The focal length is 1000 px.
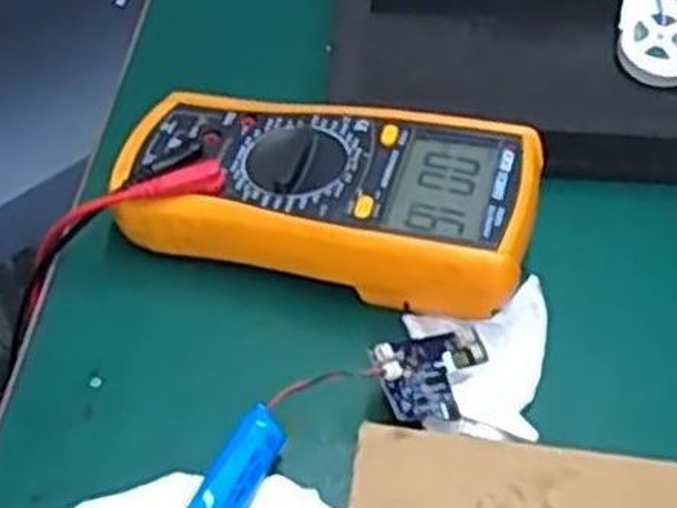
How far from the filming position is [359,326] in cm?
43.2

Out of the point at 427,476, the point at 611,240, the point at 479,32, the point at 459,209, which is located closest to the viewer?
the point at 427,476

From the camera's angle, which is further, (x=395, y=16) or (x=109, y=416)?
(x=395, y=16)

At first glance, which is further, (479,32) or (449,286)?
(479,32)

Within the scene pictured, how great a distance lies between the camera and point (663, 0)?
1.758ft

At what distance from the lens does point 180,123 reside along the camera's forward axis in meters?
0.465

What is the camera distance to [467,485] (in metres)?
0.370

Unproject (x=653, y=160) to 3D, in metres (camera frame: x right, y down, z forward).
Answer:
(0.150, -0.045, 0.479)

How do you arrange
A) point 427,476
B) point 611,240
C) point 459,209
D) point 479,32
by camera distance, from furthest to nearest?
point 479,32 > point 611,240 > point 459,209 > point 427,476

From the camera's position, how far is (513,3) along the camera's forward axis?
0.559 meters

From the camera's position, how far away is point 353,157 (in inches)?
17.38

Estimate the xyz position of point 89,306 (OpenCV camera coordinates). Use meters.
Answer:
(-0.109, 0.023, 0.438)

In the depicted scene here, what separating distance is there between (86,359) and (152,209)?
69 mm

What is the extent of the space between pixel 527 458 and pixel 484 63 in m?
0.247

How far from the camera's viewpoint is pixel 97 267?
0.452m

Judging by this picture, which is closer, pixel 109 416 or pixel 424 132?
pixel 109 416

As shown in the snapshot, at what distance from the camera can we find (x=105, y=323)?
0.432 meters

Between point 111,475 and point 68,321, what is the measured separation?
0.084m

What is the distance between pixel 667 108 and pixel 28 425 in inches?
13.62

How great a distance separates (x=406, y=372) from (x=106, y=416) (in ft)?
0.394

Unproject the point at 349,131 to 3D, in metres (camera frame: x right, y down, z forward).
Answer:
(0.005, -0.055, 0.451)

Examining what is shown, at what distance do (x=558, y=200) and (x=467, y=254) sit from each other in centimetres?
10.9

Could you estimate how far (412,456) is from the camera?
1.241 ft
